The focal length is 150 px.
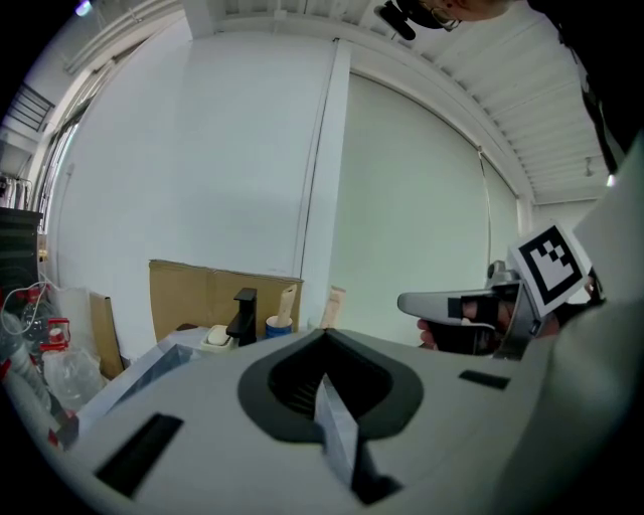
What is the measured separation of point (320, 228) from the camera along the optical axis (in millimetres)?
540

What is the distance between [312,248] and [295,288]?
18.9 centimetres

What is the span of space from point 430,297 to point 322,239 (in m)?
0.435

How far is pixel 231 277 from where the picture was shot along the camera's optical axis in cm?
47.6

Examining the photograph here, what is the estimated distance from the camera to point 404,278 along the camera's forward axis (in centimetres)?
86.2

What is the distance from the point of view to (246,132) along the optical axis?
48.3cm

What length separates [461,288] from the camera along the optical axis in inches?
40.69

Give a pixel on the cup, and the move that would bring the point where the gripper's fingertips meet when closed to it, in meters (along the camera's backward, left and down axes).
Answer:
(279, 325), offset (-0.274, 0.129, 0.132)

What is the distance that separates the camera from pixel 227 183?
48.5cm

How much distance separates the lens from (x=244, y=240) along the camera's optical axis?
1.667ft

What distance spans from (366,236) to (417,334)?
788mm

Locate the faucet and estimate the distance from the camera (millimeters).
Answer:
[242,313], 365 millimeters

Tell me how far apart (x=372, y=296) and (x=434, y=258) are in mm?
552

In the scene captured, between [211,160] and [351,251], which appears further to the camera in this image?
[351,251]

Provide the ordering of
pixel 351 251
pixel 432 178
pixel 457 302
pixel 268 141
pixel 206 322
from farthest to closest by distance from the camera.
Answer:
pixel 432 178 > pixel 351 251 > pixel 268 141 > pixel 206 322 > pixel 457 302

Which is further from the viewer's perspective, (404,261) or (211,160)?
(404,261)

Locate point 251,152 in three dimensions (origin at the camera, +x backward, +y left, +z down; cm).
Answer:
(-49.6, 28.7, -41.7)

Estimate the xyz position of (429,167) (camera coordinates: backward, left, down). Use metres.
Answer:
(-0.909, -0.795, -0.681)

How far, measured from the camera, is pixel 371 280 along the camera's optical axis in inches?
31.81
